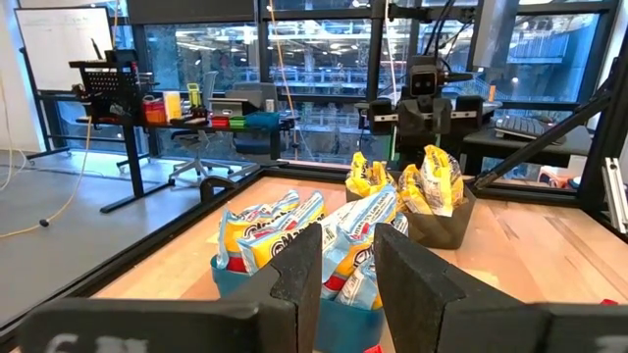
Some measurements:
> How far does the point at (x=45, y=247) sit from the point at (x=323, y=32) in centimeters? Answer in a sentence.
The direct distance between the point at (x=323, y=32) and the point at (x=45, y=247) works out to 287 centimeters.
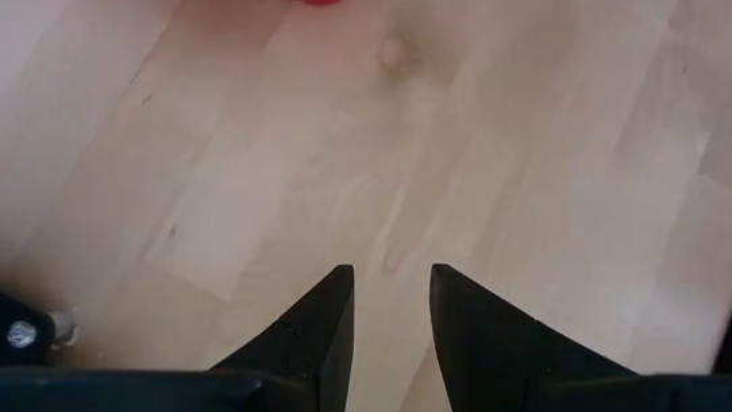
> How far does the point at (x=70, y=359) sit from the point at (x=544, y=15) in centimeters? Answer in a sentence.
The direct distance between the point at (x=544, y=15) and the point at (x=70, y=359) works out to 29 centimeters.
